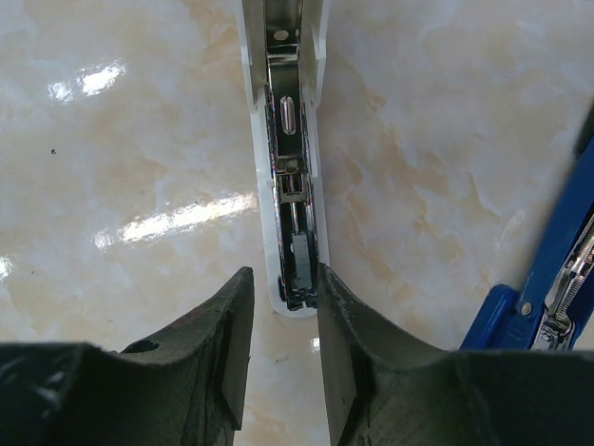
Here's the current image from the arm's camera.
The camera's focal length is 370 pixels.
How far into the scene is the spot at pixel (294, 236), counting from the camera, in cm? 15.0 cm
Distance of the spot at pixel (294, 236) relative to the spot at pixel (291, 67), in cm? 6.5 cm
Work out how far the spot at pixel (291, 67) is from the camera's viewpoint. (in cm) 14.1 cm
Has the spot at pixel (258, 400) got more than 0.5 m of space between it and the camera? No
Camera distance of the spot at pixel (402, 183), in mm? 181 mm
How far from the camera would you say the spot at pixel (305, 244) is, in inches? 5.9 in
